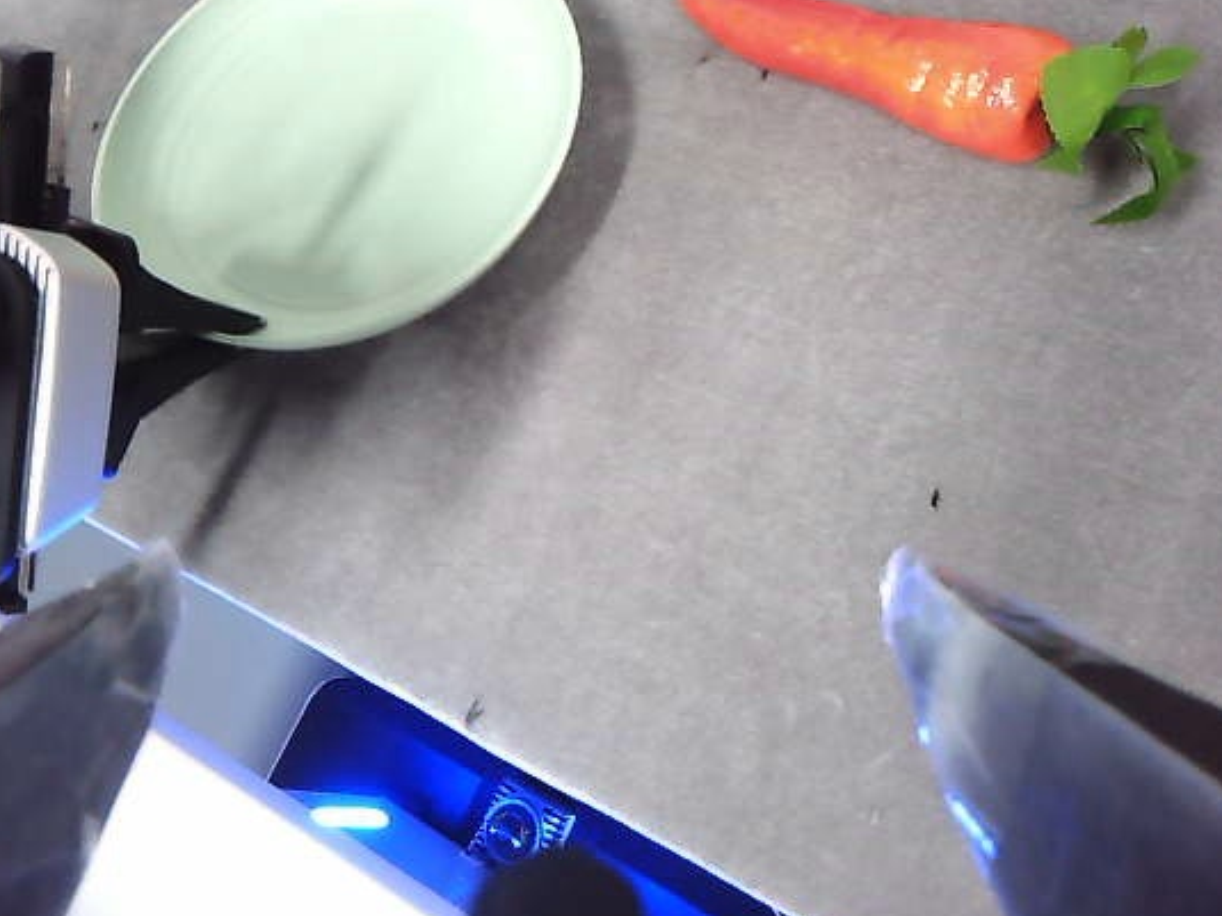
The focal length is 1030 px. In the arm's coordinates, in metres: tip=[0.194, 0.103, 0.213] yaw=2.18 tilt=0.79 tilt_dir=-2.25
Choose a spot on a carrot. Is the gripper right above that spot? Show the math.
Carrot: pixel (1008, 92)
Spot straight below the gripper: (713, 701)
Gap right in the image: about 0.102 m
Gap up in the image: about 0.169 m
Image right, in the arm's axes = (cos(yaw), sin(yaw)) = (cos(2.18), sin(2.18)) = (-0.572, 0.820)
Image up, in the arm's axes = (-sin(yaw), cos(yaw)) = (-0.820, -0.572)
Move = gap right * image right + gap up * image up = 0.102 * (-0.572, 0.820) + 0.169 * (-0.820, -0.572) = (-0.197, -0.013) m
Goal = tip + move = (0.194, 0.103) + (-0.197, -0.013) = (-0.003, 0.090) m
Length of the move = sqrt((-0.197)^2 + (-0.013)^2) = 0.197 m
Lined up (within 0.02 m)? 0.197 >= 0.02, so no
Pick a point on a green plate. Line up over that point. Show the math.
Green plate: pixel (343, 133)
Spot straight below the gripper: (713, 701)
Gap right in the image: about -0.139 m
Gap up in the image: about 0.226 m
Image right, in the arm's axes = (cos(yaw), sin(yaw)) = (cos(2.18), sin(2.18)) = (-0.572, 0.820)
Image up, in the arm's axes = (-sin(yaw), cos(yaw)) = (-0.820, -0.572)
Move = gap right * image right + gap up * image up = -0.139 * (-0.572, 0.820) + 0.226 * (-0.820, -0.572) = (-0.106, -0.243) m
Goal = tip + move = (0.194, 0.103) + (-0.106, -0.243) = (0.088, -0.140) m
Length of the move = sqrt((-0.106)^2 + (-0.243)^2) = 0.265 m
Lined up to begin with (within 0.02 m)? 0.265 >= 0.02, so no
